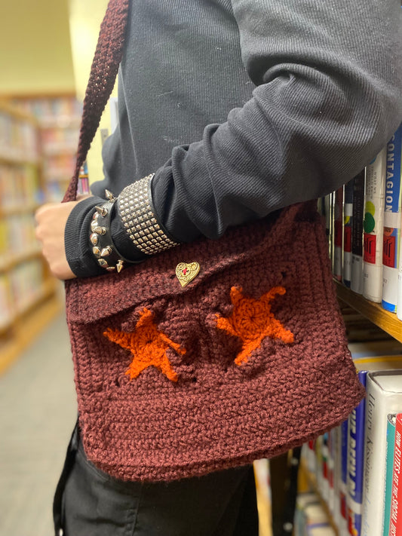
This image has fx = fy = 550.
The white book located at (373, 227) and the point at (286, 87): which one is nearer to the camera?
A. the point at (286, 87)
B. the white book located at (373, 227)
A
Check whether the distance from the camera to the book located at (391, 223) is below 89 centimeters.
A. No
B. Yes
B
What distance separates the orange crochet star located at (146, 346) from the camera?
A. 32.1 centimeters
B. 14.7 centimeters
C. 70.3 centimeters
C
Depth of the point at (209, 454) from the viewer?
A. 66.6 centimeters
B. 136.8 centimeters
A
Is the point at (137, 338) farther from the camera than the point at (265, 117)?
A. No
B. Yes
B
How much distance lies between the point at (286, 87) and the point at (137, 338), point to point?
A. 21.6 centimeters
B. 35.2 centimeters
B
